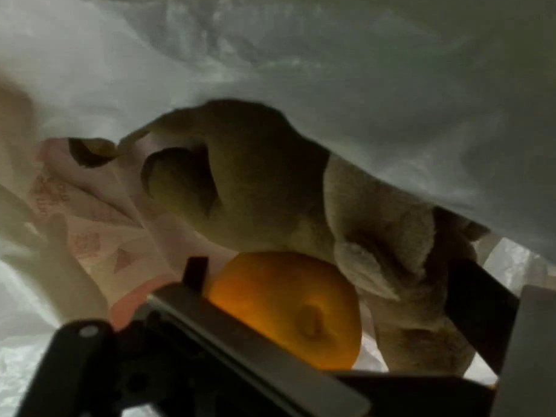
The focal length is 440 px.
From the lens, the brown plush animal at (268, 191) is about 0.187 m away.
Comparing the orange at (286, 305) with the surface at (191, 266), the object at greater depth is the orange at (286, 305).
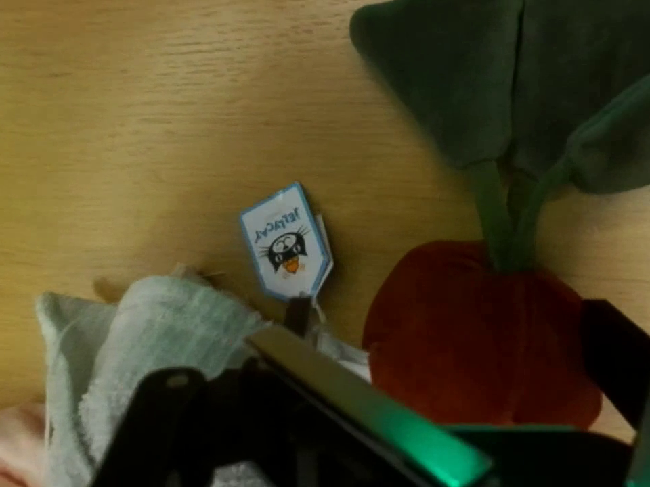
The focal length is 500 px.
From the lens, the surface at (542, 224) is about 0.186 m away.
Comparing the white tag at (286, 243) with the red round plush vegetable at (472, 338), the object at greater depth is the white tag.
